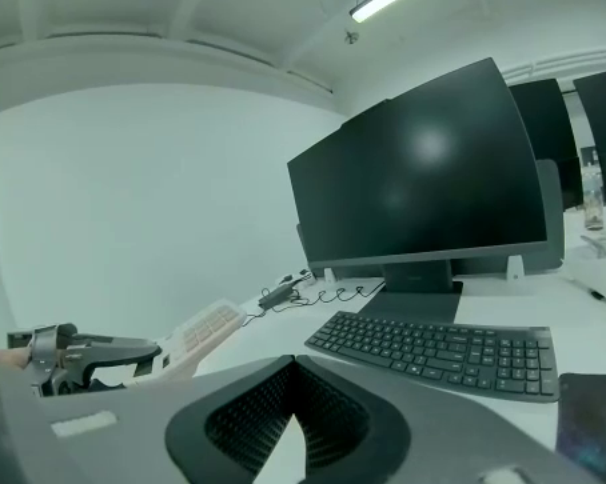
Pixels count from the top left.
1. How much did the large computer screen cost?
Can't tell from the photo.
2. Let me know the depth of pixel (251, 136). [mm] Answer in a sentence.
The range from the camera to pixel (251, 136) is 1660 millimeters.
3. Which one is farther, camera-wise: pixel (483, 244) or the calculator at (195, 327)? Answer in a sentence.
In terms of distance to the camera, between pixel (483, 244) and the calculator at (195, 327) the larger belongs to pixel (483, 244).
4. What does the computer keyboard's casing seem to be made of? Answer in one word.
Plastic
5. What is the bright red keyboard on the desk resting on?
The keyboard is dark grey or black, not red; it rests on a white desk.
